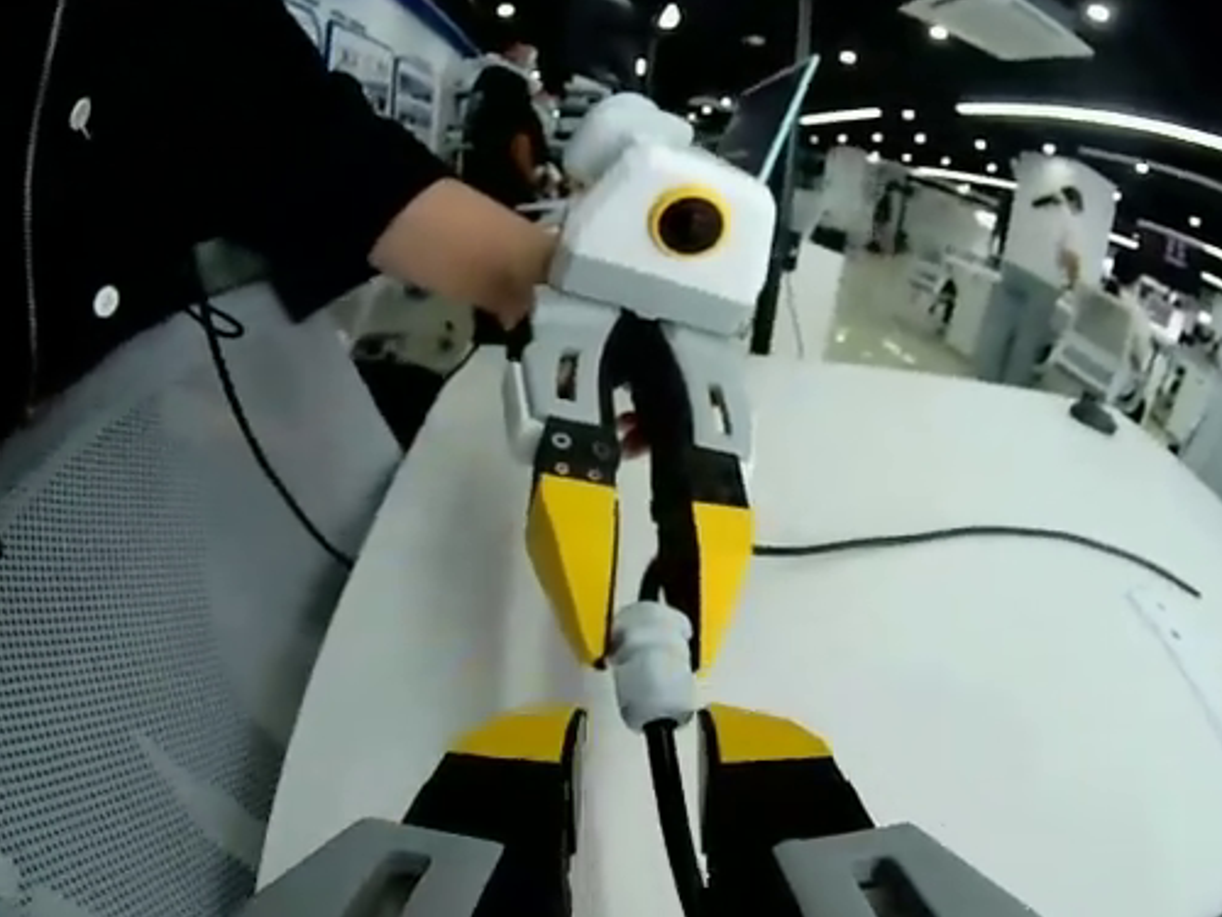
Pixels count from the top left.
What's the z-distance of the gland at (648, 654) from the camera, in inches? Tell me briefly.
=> From the viewpoint of this photo, the gland at (648, 654) is 4.7 in away.
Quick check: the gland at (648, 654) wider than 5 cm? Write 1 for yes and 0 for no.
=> 0
